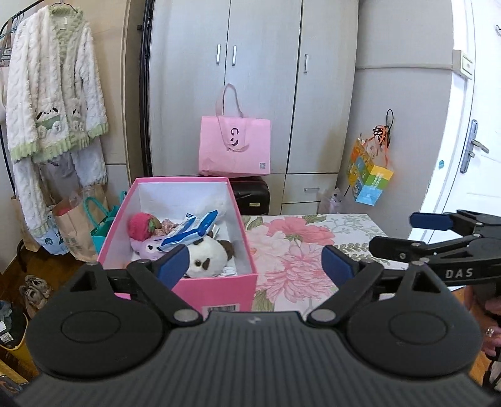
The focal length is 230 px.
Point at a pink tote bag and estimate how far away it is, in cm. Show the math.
Location: (235, 146)
Opposite edges: (200, 130), (270, 131)
Size in pixels = √((270 - 200)² + (131 - 130)²) = 70 px
Physical size ≈ 30.6 cm
Distance from the camera = focal length × physical size / size in pixels = 230 × 30.6 / 70 = 100.5 cm
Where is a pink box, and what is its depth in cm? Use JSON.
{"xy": [164, 197], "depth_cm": 48.3}
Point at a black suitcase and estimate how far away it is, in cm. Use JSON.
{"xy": [251, 191], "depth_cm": 100.3}
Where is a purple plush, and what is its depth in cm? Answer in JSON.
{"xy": [147, 249], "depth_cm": 37.0}
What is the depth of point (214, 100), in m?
0.99
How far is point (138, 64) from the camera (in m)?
1.04
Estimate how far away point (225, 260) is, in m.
0.38
